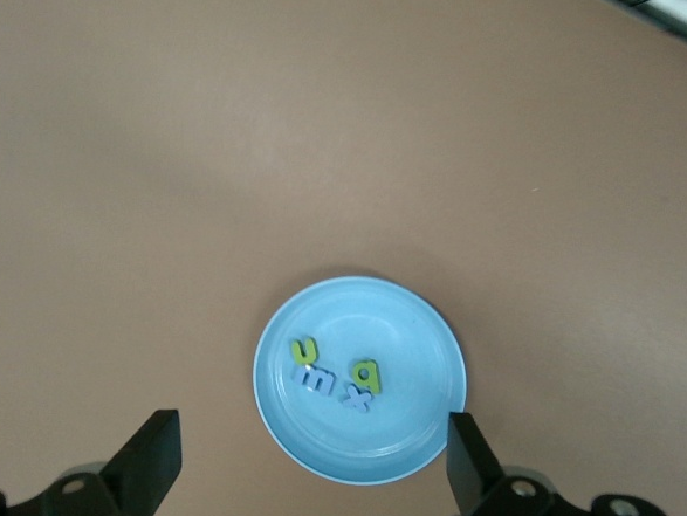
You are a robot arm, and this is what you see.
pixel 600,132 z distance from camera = 40 centimetres
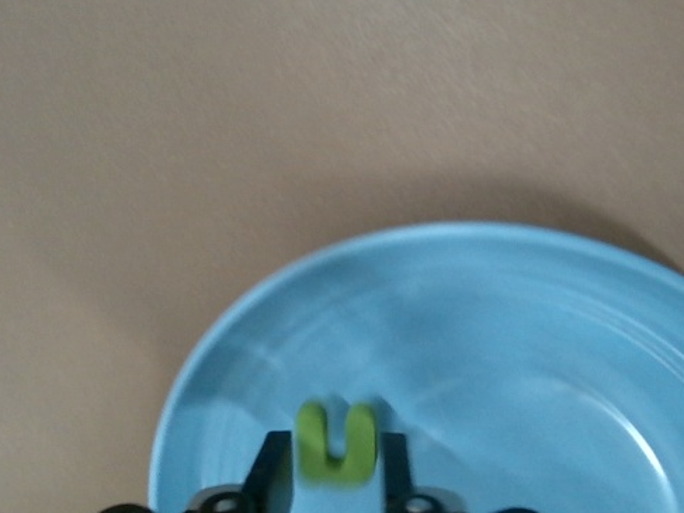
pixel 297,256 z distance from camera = 17 centimetres
